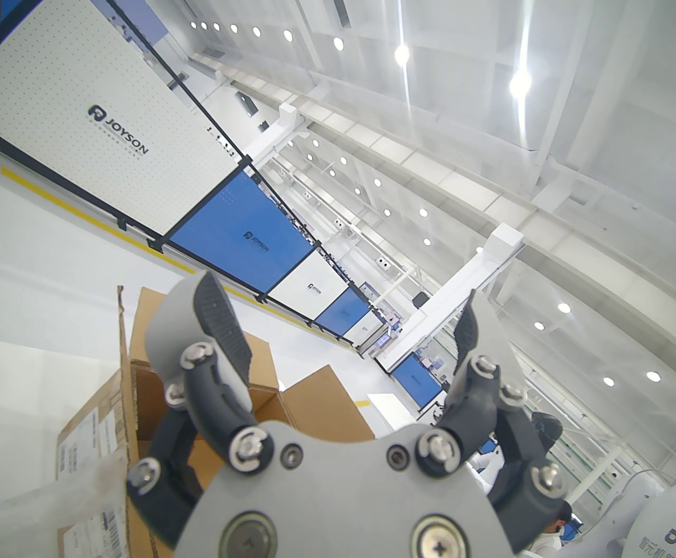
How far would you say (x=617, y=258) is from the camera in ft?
13.955

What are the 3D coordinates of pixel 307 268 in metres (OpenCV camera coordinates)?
(-0.529, -0.153, 3.571)

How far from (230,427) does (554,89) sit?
572.4cm

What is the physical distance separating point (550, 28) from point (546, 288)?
4.961 m

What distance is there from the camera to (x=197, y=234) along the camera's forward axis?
233.1 centimetres

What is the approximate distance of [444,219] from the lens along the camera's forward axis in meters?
6.600

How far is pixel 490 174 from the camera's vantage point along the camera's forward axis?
5444 millimetres

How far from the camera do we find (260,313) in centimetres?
311.6

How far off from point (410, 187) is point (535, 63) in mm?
3417

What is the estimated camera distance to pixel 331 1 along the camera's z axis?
4709 millimetres

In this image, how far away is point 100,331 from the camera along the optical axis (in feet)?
3.858

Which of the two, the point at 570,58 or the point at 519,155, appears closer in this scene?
the point at 570,58

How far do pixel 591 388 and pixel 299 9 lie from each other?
38.376 feet

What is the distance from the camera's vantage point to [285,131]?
294.82 inches

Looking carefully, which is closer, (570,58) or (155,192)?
(155,192)

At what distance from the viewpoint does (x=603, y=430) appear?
561.8 centimetres

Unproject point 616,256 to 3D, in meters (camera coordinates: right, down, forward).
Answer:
(4.931, -0.416, 4.253)

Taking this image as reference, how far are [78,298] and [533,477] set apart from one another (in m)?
1.806

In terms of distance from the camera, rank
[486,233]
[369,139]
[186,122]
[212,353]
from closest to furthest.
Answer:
[212,353]
[186,122]
[486,233]
[369,139]

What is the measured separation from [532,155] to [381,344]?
511.8 cm

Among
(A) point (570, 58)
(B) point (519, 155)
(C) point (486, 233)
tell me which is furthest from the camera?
(C) point (486, 233)

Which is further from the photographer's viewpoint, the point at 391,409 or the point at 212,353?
the point at 391,409

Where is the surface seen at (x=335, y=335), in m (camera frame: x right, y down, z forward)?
(-0.198, 1.163, 5.224)
